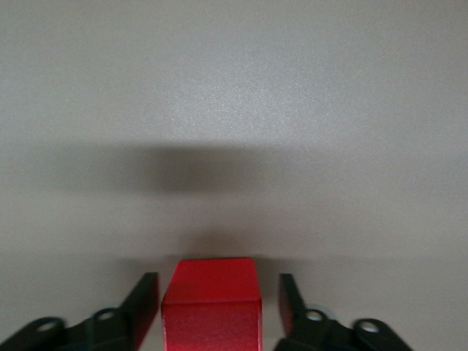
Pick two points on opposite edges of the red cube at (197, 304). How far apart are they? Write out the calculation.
Real size ≈ 4.9 cm
Edge pixels: (161, 304), (261, 304)
Size in the image = 261 - 161 = 100 px
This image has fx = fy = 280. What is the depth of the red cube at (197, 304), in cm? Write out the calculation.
Distance = focal length · real size / size in the image = 280 · 4.9 / 100 = 13.7 cm
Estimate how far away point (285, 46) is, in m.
0.167
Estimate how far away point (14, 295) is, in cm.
18.2
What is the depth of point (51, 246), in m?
0.178
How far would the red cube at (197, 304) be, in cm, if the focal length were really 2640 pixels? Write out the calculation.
Distance = focal length · real size / size in the image = 2640 · 4.9 / 100 = 129.4 cm
